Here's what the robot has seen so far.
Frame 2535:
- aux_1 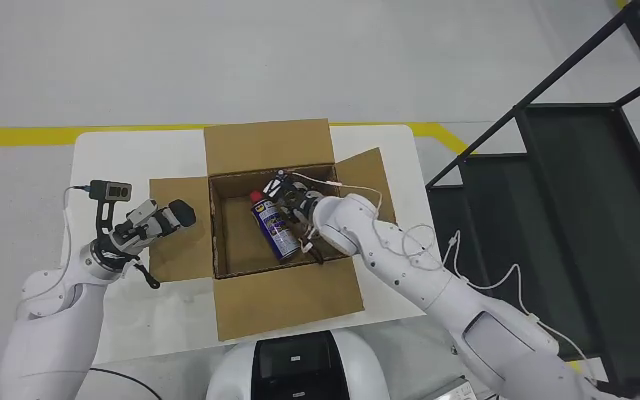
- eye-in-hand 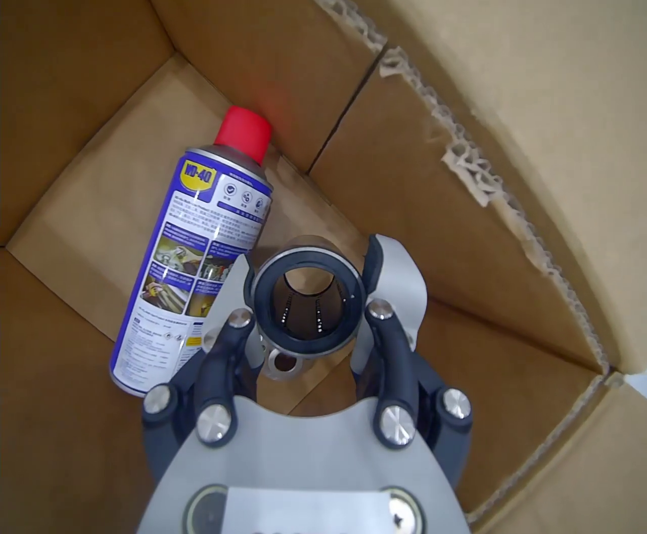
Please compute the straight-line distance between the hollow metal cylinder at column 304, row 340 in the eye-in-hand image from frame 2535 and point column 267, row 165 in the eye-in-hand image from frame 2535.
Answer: Approx. 15.6cm
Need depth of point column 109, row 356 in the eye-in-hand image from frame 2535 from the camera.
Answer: Approx. 19.0cm
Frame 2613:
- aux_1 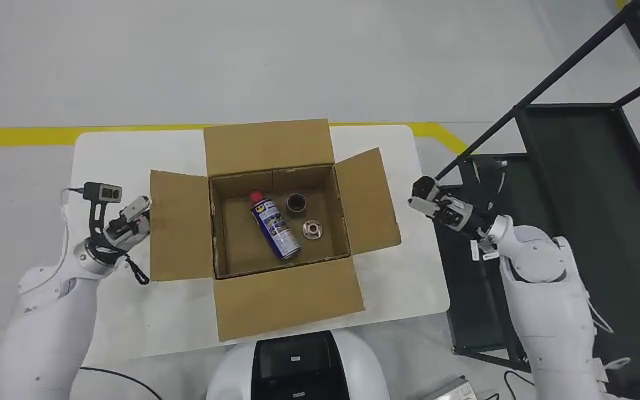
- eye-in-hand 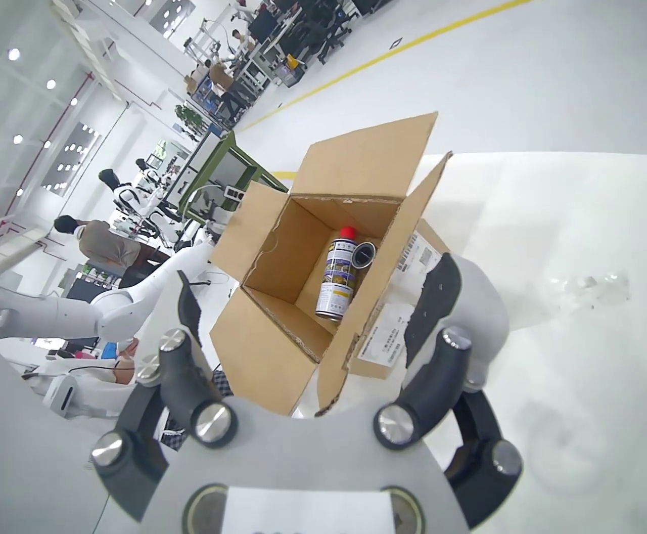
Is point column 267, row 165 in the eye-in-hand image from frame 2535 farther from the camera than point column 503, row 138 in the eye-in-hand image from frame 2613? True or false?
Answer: False
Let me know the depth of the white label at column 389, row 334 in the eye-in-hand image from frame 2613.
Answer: Approx. 34.3cm
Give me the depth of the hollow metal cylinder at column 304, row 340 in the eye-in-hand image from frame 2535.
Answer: Approx. 10.7cm
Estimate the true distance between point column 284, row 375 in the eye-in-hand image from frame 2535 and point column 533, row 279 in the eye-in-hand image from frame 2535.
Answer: Approx. 19.2cm
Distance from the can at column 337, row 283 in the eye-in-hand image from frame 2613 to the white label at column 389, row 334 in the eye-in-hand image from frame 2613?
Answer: Approx. 15.0cm
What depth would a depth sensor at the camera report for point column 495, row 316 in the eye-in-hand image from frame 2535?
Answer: Approx. 13.3cm
